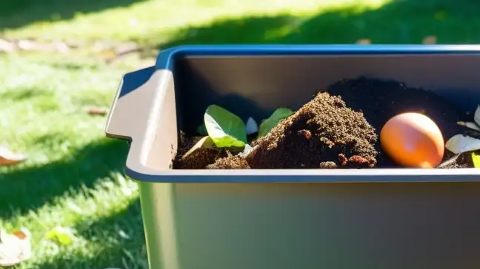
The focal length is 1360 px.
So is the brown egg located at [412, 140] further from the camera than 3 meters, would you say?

No.

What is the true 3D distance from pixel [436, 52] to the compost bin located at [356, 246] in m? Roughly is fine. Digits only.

0.3

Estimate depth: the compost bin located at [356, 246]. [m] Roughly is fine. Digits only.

1.1

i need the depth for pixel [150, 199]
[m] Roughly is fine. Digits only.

1.1

